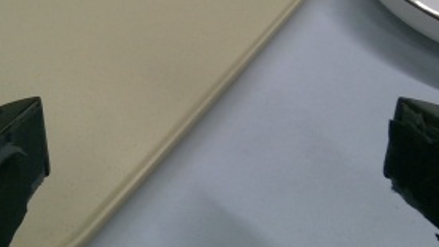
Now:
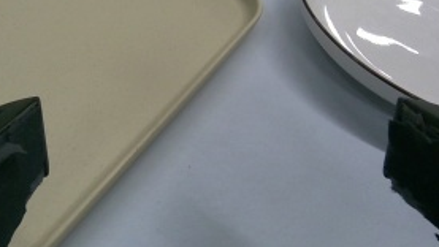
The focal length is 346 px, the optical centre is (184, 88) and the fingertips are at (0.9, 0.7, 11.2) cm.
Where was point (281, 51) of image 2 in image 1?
[342, 9]
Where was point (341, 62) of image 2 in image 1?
[405, 15]
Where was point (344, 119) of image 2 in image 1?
[411, 67]
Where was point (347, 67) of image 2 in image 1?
[412, 18]
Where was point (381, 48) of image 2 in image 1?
out of view
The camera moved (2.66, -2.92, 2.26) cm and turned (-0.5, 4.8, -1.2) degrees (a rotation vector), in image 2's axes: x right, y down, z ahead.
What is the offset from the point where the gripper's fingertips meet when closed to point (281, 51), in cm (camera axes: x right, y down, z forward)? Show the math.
In image 1: (342, 9)
Lens distortion: small
Without the rotation = (342, 9) rotated by (0.5, -4.8, 1.2) degrees = (310, 11)
Shift in y = 11 - 51 = -40 px
Pixels from centre = 11 - 88 = -77 px
Depth = (focal length * move down - pixels from centre * move ahead) / shift = (346 * (-2.92) - (-77) * 2.26) / (-40) = (-1010.32 - (-174.02)) / (-40) = -836.3 / (-40) = 20.9 cm
Right of the camera = (x - centre x) * depth / focal length = (281 - 184) * 20.9 / 346 = 5.9 cm
Down from the camera = (y - centre y) * depth / focal length = (51 - 88) * 20.9 / 346 = -2.2 cm
Offset = (right, down, depth) - fingertips = (5.9, -2.2, 20.9) - (0.9, 0.7, 11.2) = (5.0, -2.9, 9.7) cm
Would closing now pinch that exact spot? no
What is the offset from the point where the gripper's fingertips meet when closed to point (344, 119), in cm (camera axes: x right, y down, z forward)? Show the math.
In image 1: (411, 67)
Lens distortion: small
Without the rotation = (411, 67) rotated by (0.5, -4.8, 1.2) degrees = (372, 69)
Shift in y = 69 - 119 = -50 px
Pixels from centre = 69 - 88 = -19 px
Depth = (focal length * move down - pixels from centre * move ahead) / shift = (346 * (-2.92) - (-19) * 2.26) / (-50) = (-1010.32 - (-42.94)) / (-50) = -967.38 / (-50) = 19.3 cm
Right of the camera = (x - centre x) * depth / focal length = (344 - 184) * 19.3 / 346 = 8.9 cm
Down from the camera = (y - centre y) * depth / focal length = (119 - 88) * 19.3 / 346 = 1.7 cm
Offset = (right, down, depth) - fingertips = (8.9, 1.7, 19.3) - (0.9, 0.7, 11.2) = (8.0, 1.0, 8.1) cm
Would closing now pinch that exact spot? no
